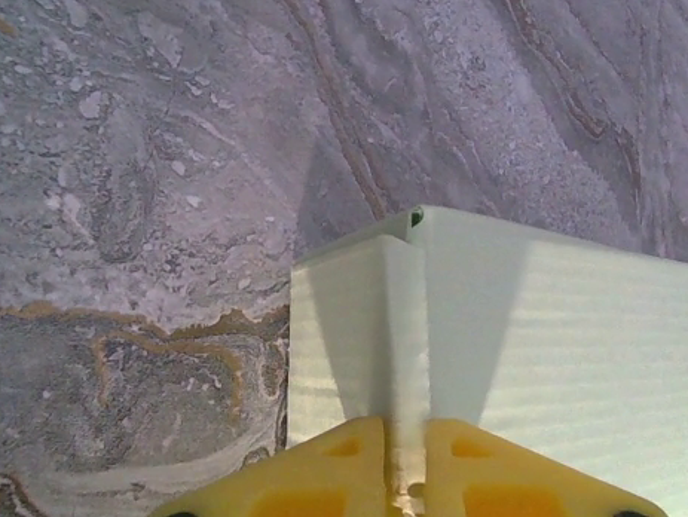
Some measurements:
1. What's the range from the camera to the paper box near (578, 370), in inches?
4.6 in from the camera.
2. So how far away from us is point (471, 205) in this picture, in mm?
Point (471, 205) sits about 176 mm away.
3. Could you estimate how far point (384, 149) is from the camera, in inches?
The camera is 6.0 in from point (384, 149).
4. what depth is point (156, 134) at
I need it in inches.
I'd estimate 4.4 in.
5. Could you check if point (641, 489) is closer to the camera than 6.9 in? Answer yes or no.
Yes
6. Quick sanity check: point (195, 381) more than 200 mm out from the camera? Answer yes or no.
No
